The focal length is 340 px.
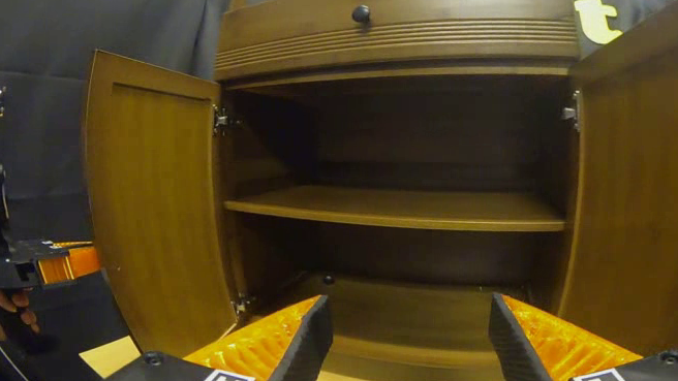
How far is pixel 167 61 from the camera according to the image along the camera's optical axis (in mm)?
1024

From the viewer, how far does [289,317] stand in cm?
13.3

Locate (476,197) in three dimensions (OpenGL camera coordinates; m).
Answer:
(0.239, -0.017, -0.543)

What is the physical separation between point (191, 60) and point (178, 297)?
1021 millimetres

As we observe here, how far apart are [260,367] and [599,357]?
0.361 feet

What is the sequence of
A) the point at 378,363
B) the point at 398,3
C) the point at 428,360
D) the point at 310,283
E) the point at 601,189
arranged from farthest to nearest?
the point at 310,283
the point at 378,363
the point at 428,360
the point at 398,3
the point at 601,189

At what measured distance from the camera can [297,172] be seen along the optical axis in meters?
0.779

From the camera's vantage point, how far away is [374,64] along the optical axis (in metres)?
0.404

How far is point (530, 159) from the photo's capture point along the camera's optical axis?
64.3 cm

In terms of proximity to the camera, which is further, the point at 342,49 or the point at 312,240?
the point at 312,240

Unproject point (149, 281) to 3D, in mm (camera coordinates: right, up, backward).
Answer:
(-283, -152, -414)

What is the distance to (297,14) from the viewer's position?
1.450 ft

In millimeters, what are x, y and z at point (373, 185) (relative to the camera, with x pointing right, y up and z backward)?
(85, 14, -814)

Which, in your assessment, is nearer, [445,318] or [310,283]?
[445,318]

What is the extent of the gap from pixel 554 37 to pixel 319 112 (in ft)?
1.987

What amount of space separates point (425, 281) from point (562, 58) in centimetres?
68.2

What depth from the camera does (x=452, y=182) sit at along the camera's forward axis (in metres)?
0.731

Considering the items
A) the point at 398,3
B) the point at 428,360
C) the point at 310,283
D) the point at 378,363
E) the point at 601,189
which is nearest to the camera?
the point at 601,189

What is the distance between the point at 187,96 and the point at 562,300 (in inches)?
24.77

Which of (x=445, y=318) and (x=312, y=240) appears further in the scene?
(x=312, y=240)

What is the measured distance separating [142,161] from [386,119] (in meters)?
0.550

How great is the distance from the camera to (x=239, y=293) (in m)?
0.604

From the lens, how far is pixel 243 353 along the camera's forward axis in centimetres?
10.2
